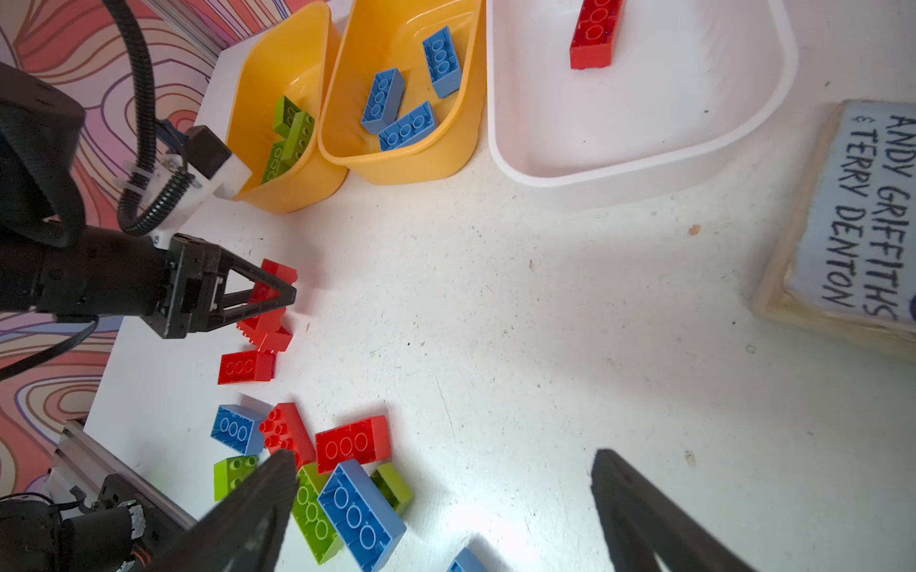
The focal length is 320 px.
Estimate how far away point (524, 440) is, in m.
0.232
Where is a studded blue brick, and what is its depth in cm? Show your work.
Pixel: (367, 523)
Endpoints: (337, 531), (385, 499)
Apparent size = √((385 − 337)² + (531 − 499)²) = 58 px
True size ≈ 3.9 cm
Depth = focal length × true size ÷ apparent size = 320 × 3.9 ÷ 58 = 21.5 cm
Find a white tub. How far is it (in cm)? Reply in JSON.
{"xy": [625, 132], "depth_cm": 25.3}
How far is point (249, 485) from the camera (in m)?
0.077
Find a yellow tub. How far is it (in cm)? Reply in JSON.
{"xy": [389, 28], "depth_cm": 39.6}
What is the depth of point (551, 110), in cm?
28.5
